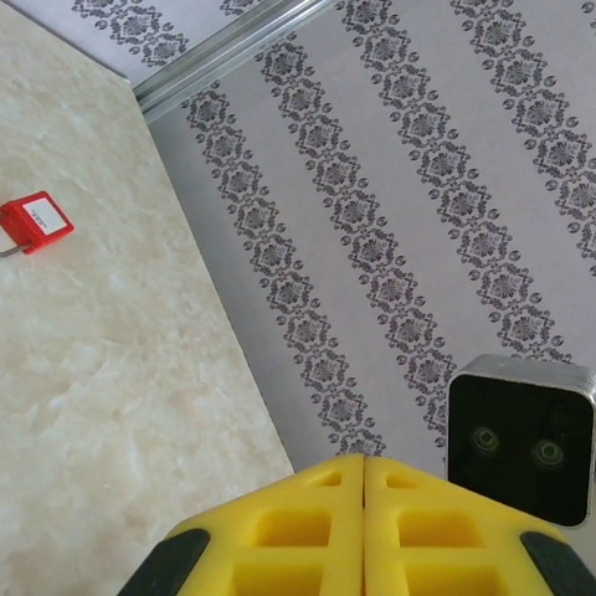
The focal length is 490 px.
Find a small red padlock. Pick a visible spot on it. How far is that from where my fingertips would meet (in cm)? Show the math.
Where the fingertips would meet: at (364, 480), depth ≈ 9.4 cm
Small red padlock: at (34, 220), depth ≈ 37.7 cm
Forward = object depth − fingertip depth = 37.7 − 9.4 = 28.3 cm
Right of the fingertips ≈ -25.5 cm
Down from the fingertips ≈ -9.8 cm
Total distance = √(forward² + right² + down²) = √(28.3² + (-25.5)² + (-9.8)²) = 39.3 cm
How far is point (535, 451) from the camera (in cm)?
14.1
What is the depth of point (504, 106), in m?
0.62
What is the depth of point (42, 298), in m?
0.38
